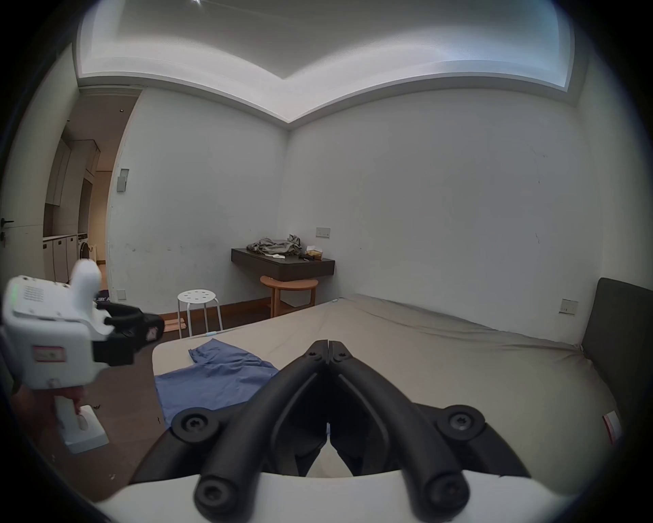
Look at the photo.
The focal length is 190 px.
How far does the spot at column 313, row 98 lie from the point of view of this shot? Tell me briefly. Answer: Around 1.72 m.
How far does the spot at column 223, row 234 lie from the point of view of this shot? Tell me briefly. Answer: Around 1.89 m.
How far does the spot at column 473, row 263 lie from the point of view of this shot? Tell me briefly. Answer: Around 1.05 m.
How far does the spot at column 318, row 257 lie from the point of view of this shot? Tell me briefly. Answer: Around 1.72 m.
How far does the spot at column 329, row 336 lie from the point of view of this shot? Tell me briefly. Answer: Around 0.87 m.
